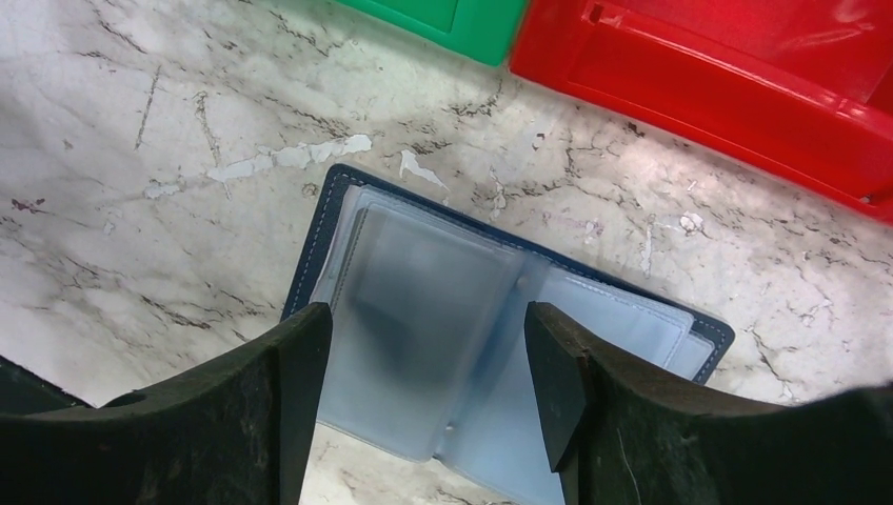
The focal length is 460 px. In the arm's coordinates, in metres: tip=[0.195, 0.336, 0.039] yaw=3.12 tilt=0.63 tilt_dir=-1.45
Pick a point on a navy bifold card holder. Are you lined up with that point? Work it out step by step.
Navy bifold card holder: at (425, 279)
Spot straight below the gripper: (435, 294)
Offset right in the image ≈ -0.003 m
Offset up in the image ≈ 0.005 m
Image right, in the arm's axes = (cos(yaw), sin(yaw)) = (cos(3.12), sin(3.12)) = (-1.000, 0.022)
Image up, in the arm's axes = (-sin(yaw), cos(yaw)) = (-0.022, -1.000)
Move = offset right * image right + offset up * image up = -0.003 * (-1.000, 0.022) + 0.005 * (-0.022, -1.000) = (0.003, -0.005) m
Goal = tip + move = (0.195, 0.336) + (0.003, -0.005) = (0.198, 0.331) m
Distance to move = sqrt(0.003^2 + (-0.005)^2) = 0.006 m
Lined up (within 0.02 m)? 0.006 < 0.02, so yes
